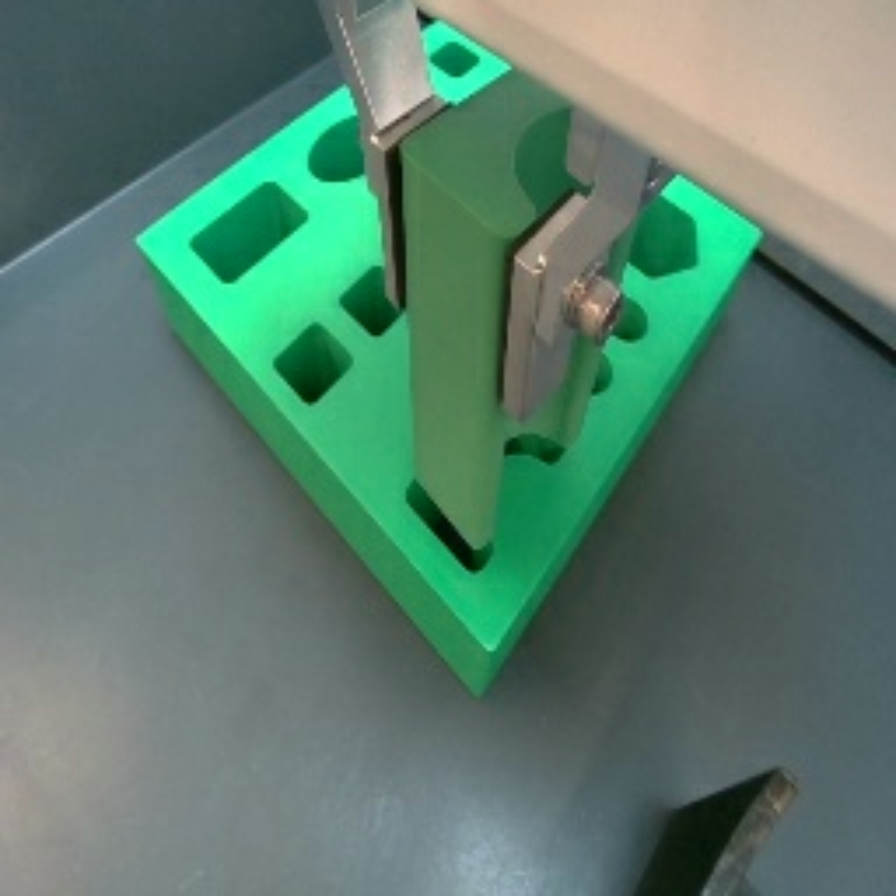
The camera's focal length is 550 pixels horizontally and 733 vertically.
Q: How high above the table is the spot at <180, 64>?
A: 3.9 centimetres
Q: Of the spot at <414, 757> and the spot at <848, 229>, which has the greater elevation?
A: the spot at <848, 229>
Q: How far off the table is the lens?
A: 23.7 centimetres
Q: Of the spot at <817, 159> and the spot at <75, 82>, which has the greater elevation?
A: the spot at <817, 159>
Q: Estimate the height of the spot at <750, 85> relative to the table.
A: 20.3 centimetres
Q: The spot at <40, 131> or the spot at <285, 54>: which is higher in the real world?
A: the spot at <40, 131>
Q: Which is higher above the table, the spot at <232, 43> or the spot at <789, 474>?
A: the spot at <232, 43>
